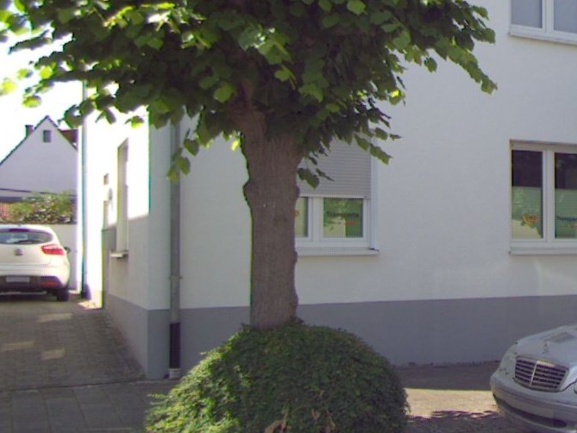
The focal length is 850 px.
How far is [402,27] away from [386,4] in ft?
0.88

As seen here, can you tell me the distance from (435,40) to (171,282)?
187 inches

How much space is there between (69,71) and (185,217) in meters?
3.58

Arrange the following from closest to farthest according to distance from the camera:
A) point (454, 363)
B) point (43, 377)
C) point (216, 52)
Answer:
point (216, 52), point (43, 377), point (454, 363)

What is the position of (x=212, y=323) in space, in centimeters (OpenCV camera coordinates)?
(-79, 114, 991)

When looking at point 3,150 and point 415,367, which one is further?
point 3,150

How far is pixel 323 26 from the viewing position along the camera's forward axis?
6095 millimetres

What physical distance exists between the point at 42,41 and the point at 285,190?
1952 millimetres

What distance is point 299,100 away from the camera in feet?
20.5

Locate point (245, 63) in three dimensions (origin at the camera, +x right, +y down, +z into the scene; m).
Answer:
(-0.27, -1.01, 6.12)

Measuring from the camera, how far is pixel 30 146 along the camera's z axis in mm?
50796

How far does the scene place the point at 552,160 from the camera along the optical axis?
1371 cm

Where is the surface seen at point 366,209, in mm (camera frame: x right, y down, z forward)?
(965, -90, 10560)

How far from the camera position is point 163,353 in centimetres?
977

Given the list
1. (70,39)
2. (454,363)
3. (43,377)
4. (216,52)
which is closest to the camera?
(216,52)

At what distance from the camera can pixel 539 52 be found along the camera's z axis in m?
11.2

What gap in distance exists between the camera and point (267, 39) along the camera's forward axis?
17.7 ft

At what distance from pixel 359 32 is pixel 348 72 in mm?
712

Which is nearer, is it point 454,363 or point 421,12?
point 421,12

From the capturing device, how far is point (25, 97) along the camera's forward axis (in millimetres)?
6547

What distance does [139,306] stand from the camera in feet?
32.6

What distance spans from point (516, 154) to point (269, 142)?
9.29 m

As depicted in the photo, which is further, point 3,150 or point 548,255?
point 3,150
